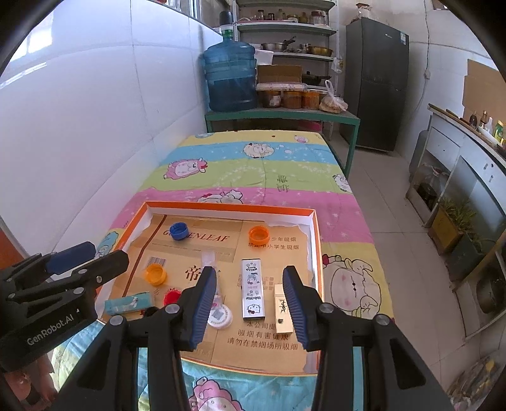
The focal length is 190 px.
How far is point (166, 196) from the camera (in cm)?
38.8
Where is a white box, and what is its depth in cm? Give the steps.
Pixel: (252, 288)
Endpoints: (241, 290), (262, 288)
Span in pixels = sqrt((262 - 241)^2 + (290 - 288)^2) = 21 px
Actual span: about 2.5 cm
Distance from the camera = focal length * actual span / span in pixels = 190 * 2.5 / 21 = 22.6 cm
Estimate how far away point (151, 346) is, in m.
0.053
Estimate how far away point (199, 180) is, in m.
0.427
